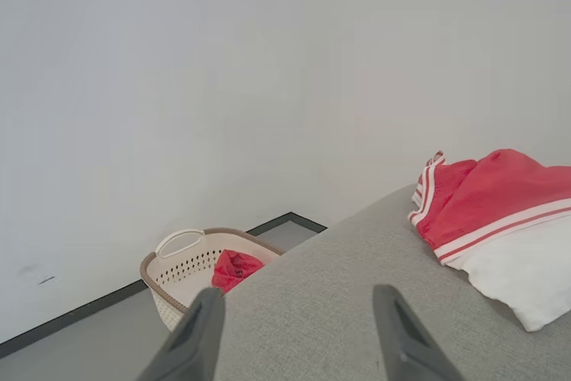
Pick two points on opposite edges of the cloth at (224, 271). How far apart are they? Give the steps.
True span ≈ 10.1 cm
Edge pixels: (211, 281), (248, 254)
Span in pixels = √((248 - 211)² + (281 - 254)²) = 46 px
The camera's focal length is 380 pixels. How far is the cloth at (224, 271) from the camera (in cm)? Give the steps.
Depth = focal length · true span / span in pixels = 380 · 10.1 / 46 = 83.4 cm
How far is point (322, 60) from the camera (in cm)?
91.3
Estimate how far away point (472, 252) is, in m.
0.347
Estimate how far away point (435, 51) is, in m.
0.733
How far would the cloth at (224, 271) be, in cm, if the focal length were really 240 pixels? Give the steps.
Depth = focal length · true span / span in pixels = 240 · 10.1 / 46 = 52.7 cm
